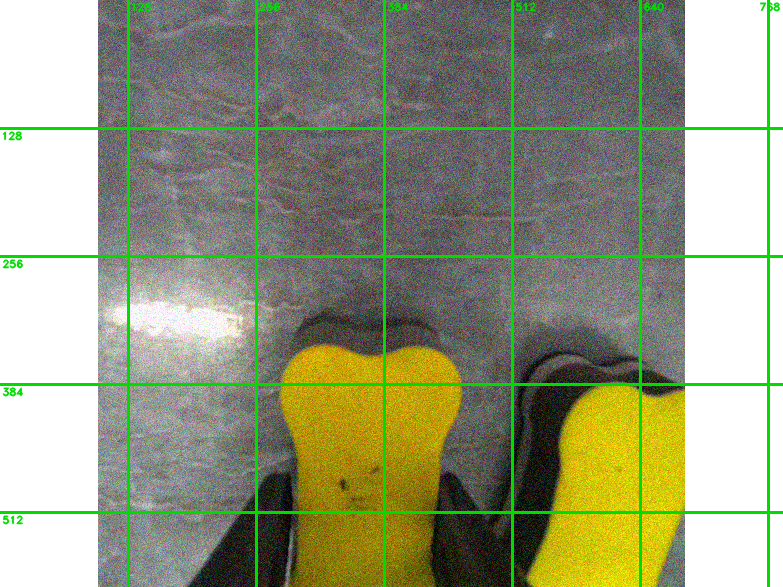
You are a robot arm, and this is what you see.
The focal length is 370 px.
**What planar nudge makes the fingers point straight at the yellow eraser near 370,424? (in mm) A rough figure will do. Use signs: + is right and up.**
(2, 29)

